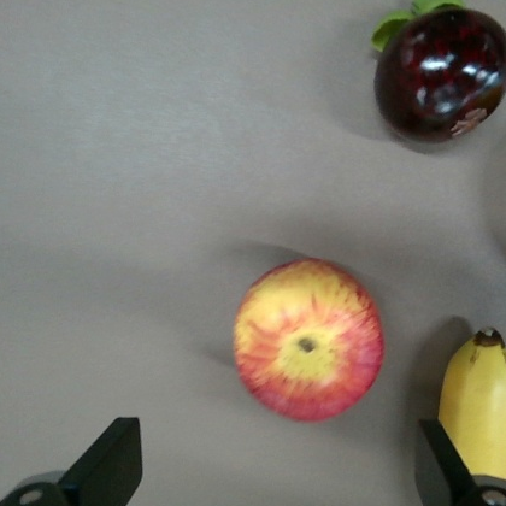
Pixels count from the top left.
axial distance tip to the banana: 7.2 centimeters
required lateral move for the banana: Right
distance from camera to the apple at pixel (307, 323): 20.4 centimeters
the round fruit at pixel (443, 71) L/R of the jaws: Right
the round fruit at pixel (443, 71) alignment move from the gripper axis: Right: 6.9 centimeters; up: 14.3 centimeters
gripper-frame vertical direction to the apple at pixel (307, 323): Up
